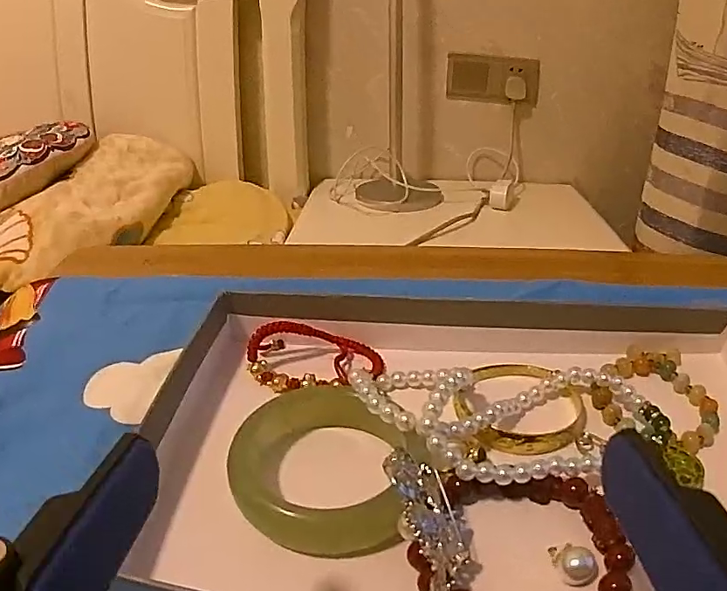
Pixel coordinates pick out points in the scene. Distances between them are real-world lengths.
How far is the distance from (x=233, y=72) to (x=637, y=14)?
788mm

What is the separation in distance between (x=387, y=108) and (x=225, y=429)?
2.832 feet

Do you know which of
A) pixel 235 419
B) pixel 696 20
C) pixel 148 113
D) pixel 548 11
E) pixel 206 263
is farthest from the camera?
pixel 148 113

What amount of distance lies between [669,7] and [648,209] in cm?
46.7

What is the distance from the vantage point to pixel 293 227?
0.91 m

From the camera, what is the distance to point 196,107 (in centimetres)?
95.8

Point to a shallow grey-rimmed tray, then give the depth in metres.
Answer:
[174,386], 0.220 metres

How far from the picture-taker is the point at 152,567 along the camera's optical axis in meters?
0.17

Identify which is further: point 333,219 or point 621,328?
point 333,219

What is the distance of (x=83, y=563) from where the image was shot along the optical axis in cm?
7.3

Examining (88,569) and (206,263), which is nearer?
(88,569)

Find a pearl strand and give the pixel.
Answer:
[453,412]

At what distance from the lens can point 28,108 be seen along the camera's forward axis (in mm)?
965

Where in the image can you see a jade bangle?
[296, 499]

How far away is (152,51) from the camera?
0.90 meters

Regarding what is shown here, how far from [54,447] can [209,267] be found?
0.624ft

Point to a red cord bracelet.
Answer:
(313, 347)

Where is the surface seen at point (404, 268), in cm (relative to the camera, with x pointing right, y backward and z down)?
(2.8, -37.1, -1.9)

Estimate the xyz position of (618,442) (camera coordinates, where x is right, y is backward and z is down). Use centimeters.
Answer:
(5.4, -10.3, 3.2)

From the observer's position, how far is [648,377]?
25.4 cm

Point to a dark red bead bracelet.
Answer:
(610, 552)

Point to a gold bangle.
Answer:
(523,438)

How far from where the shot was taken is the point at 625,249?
74.8 centimetres
